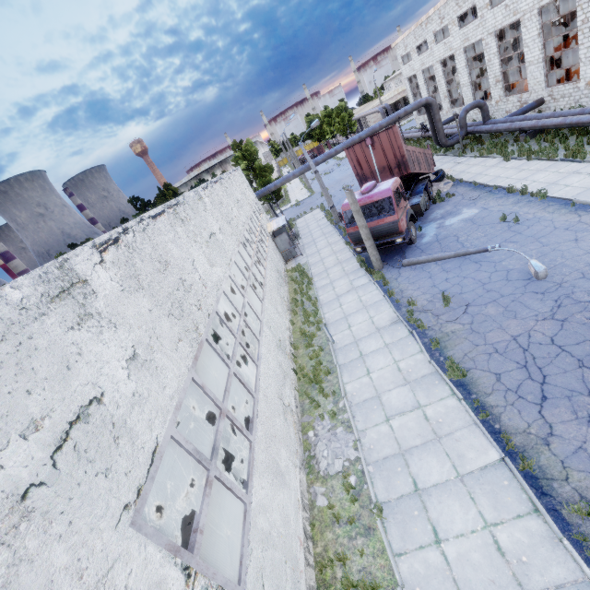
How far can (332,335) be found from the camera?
13.3 meters

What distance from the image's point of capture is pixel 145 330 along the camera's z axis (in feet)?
16.7

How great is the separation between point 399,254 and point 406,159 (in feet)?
17.0

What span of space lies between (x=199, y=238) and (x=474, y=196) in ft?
54.1

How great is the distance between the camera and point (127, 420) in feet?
13.0

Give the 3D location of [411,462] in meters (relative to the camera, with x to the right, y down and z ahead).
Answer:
(2.95, 4.23, 7.46)

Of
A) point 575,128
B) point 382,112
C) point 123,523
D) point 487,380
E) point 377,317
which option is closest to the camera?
point 123,523

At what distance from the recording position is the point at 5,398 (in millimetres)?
2848

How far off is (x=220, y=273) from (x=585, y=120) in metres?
21.3

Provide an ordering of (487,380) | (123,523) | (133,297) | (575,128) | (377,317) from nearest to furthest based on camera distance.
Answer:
1. (123,523)
2. (133,297)
3. (487,380)
4. (377,317)
5. (575,128)

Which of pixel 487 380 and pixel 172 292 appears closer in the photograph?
pixel 172 292

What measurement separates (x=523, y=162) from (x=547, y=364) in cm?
1622

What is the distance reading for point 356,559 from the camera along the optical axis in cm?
642

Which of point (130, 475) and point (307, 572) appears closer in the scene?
point (130, 475)

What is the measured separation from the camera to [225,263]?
1048 centimetres

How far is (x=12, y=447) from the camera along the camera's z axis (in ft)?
8.96

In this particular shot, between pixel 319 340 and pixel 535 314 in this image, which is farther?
pixel 319 340

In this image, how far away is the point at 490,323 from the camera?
9.73m

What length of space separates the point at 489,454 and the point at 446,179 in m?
20.7

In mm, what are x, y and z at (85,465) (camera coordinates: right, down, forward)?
(-2301, 1866, 3236)

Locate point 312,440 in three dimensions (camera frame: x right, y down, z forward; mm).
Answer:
(541, 4607, 9359)

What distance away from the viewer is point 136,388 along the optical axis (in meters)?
4.36

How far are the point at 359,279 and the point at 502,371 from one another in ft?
28.5
